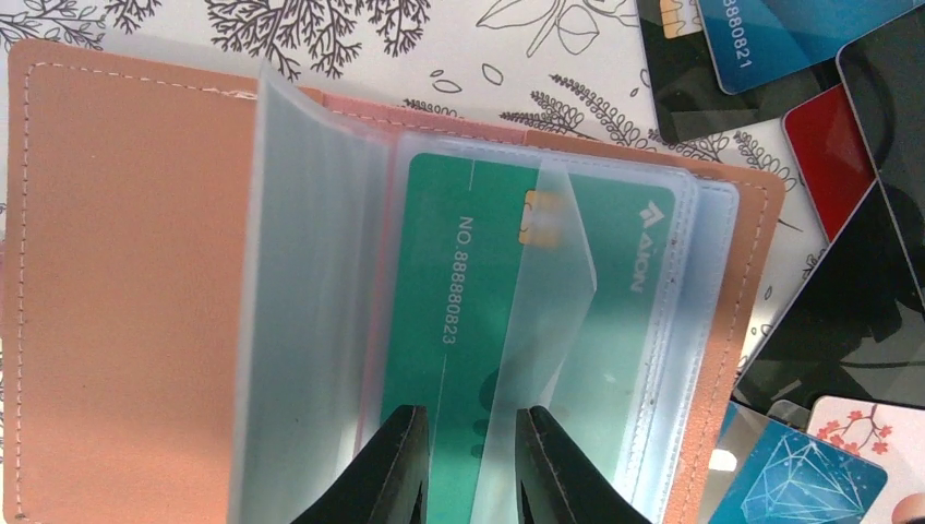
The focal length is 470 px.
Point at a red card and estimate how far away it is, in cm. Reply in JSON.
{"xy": [820, 126], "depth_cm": 10.5}
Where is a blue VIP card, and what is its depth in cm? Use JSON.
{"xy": [772, 37], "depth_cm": 10.1}
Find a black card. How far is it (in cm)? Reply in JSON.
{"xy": [698, 111], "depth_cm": 10.4}
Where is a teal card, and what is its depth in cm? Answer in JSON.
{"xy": [470, 197], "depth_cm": 9.4}
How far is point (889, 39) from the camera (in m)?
0.10
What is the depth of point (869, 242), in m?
0.11
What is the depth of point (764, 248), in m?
0.10
